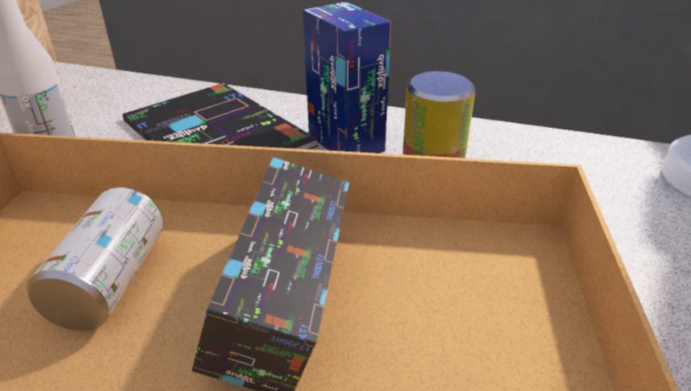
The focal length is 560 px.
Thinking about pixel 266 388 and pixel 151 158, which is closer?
pixel 266 388

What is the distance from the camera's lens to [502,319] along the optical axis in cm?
46.9

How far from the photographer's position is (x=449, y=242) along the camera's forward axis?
0.552 m

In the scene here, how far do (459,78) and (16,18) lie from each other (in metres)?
0.460

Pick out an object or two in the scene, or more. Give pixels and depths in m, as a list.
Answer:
- can [438,114]: 0.587 m
- box [347,77]: 0.613 m

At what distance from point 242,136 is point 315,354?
1.174 feet

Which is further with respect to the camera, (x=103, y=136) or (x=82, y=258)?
(x=103, y=136)

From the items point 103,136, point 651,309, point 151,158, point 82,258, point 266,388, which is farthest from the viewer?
point 103,136

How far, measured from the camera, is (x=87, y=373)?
0.426 meters

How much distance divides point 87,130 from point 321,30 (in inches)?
14.20

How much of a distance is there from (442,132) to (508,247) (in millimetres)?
141

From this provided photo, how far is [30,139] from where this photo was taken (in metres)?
0.588

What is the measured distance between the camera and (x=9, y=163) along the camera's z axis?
0.607m

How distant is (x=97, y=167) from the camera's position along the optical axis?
23.57 inches

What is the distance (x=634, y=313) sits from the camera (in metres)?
0.384

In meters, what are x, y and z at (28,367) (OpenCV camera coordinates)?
(-0.245, 0.133, 0.431)

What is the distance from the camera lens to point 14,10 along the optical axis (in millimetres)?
548

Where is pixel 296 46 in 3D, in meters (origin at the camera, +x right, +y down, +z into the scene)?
(-0.087, -0.267, 0.993)
